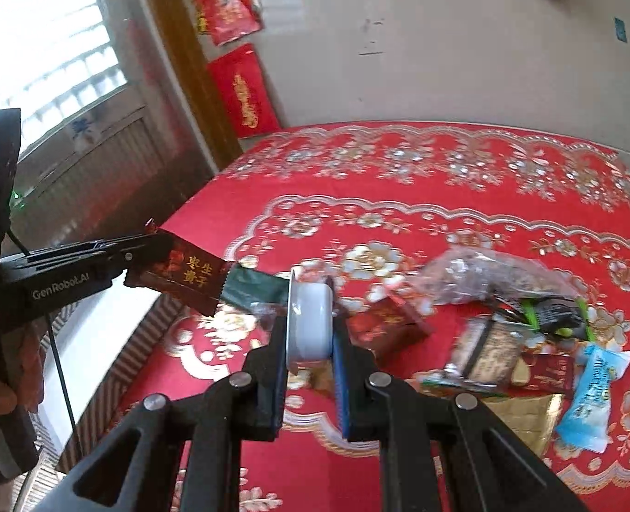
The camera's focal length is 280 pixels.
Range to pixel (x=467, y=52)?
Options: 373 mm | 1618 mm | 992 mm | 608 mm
373 mm
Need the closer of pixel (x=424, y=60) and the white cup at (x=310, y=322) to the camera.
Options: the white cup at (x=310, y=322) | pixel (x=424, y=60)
the white cup at (x=310, y=322)
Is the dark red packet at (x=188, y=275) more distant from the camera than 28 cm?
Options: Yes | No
No
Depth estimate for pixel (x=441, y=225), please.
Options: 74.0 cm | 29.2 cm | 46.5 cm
29.2 cm
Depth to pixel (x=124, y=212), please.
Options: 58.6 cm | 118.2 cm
58.6 cm
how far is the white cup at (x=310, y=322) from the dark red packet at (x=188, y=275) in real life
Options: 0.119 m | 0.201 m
0.119 m
